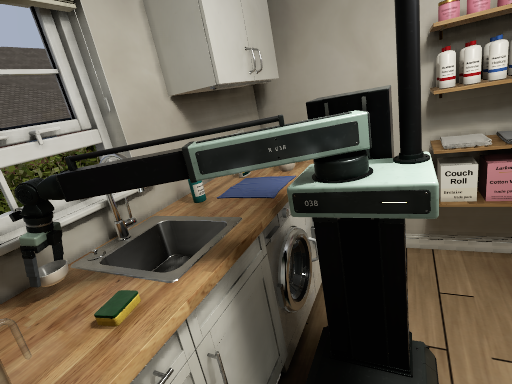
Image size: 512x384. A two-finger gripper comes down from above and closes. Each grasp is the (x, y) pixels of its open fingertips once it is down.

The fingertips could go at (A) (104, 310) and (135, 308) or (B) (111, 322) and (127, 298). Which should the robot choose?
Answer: A

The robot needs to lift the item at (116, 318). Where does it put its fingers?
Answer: [[92, 323], [123, 322]]

